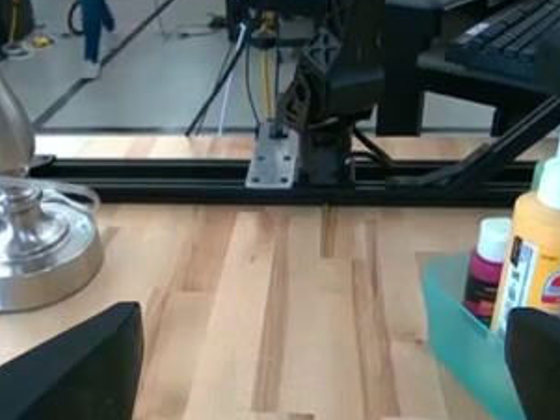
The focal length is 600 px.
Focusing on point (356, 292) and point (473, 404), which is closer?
point (473, 404)

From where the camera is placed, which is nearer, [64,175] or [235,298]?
[235,298]

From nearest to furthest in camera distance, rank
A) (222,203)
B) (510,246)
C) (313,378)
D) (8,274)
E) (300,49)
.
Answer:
(510,246), (313,378), (8,274), (300,49), (222,203)

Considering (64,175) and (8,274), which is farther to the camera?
(64,175)

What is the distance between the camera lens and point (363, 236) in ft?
1.92

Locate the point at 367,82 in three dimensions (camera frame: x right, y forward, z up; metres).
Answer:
(0.082, 0.569, 0.119)

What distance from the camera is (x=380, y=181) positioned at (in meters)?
0.67

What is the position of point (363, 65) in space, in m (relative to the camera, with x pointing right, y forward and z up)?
(0.077, 0.558, 0.132)

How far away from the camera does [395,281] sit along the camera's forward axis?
0.52 metres

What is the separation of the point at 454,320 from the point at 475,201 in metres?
0.25

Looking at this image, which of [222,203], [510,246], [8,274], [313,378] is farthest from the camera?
[222,203]

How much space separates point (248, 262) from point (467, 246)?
8.14 inches

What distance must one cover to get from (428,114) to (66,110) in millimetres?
2664

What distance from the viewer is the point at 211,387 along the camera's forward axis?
42.3cm

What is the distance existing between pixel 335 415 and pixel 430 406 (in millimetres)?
65

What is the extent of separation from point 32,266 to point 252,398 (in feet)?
0.74

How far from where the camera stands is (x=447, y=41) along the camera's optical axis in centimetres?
87.9

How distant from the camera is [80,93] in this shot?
3421 mm

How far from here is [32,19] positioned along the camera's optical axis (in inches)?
171.96

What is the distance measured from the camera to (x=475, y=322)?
0.39 m

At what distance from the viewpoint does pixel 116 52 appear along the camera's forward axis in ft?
13.29

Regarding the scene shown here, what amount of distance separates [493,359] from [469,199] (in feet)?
0.91

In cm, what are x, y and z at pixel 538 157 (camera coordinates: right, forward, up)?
(30.4, 71.3, 6.2)
